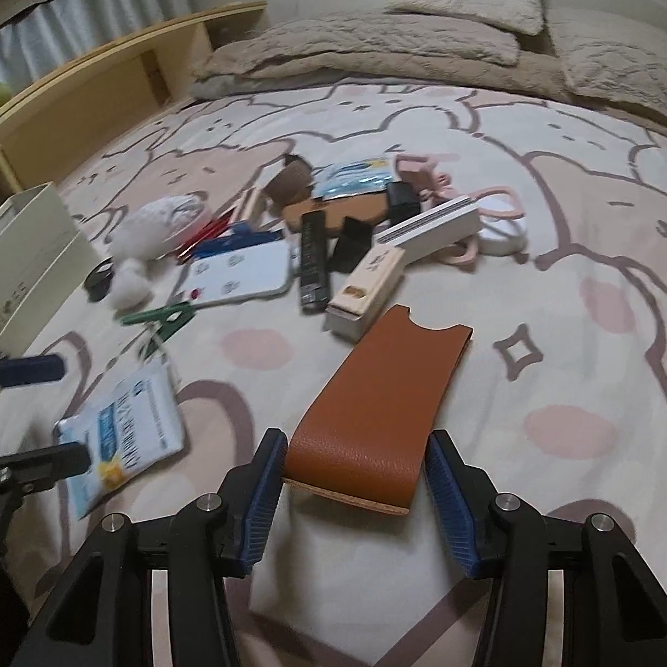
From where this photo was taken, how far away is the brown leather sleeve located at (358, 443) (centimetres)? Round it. About 11 centimetres.
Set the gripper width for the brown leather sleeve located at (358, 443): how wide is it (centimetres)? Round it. About 4 centimetres.
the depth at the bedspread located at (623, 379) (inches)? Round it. About 5 inches.
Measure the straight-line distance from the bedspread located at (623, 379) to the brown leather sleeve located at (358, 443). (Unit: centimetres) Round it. About 15 centimetres.
